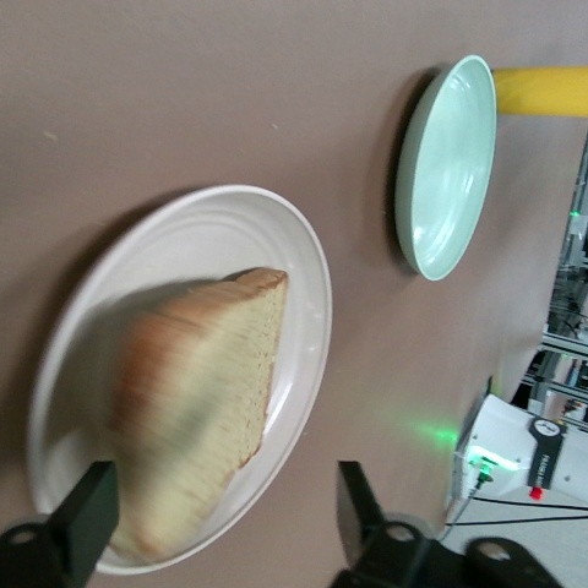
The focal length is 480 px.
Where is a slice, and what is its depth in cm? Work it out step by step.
Location: (192, 395)
Opposite edges: (164, 558), (209, 285)
Span in pixels = sqrt((209 - 164)^2 + (558 - 285)^2) = 277 px
Real span: about 12.7 cm
Distance = focal length * real span / span in pixels = 480 * 12.7 / 277 = 22.0 cm
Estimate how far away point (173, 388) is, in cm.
19.0
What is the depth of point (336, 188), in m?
0.331
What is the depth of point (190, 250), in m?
0.227
